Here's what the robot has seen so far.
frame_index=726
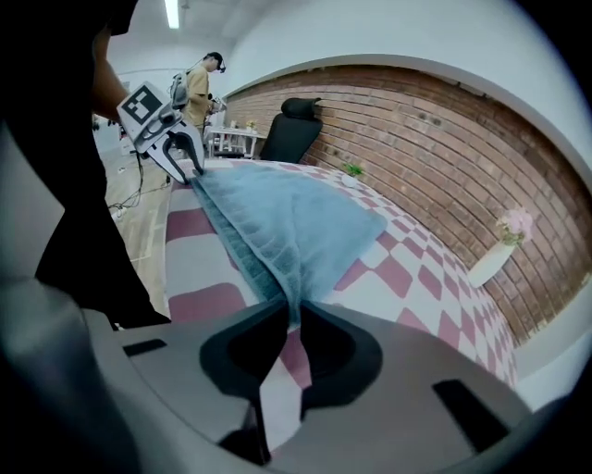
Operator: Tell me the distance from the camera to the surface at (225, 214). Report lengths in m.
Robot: 0.187 meters
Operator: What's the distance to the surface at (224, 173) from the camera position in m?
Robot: 0.288 meters
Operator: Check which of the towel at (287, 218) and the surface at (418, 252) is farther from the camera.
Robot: the surface at (418, 252)
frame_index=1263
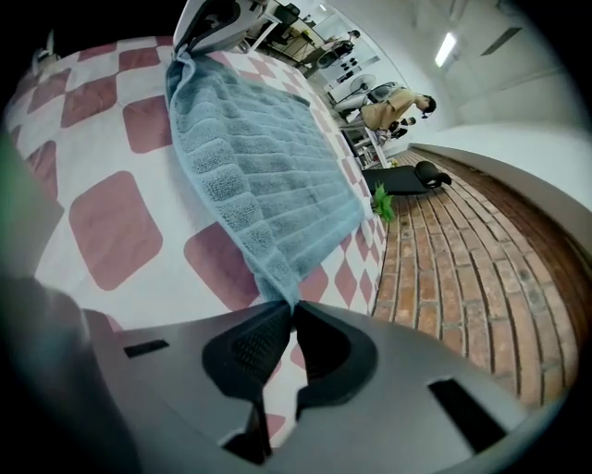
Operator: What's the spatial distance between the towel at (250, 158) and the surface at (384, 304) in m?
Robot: 0.455 meters
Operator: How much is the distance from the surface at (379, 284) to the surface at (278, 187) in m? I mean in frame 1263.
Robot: 0.429 meters
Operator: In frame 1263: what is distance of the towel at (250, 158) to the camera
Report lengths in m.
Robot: 0.154 meters
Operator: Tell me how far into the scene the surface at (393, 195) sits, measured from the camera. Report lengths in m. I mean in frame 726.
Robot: 0.602 meters
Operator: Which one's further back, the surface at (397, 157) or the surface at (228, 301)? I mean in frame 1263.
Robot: the surface at (397, 157)
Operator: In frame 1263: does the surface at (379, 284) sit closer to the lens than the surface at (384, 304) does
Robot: no
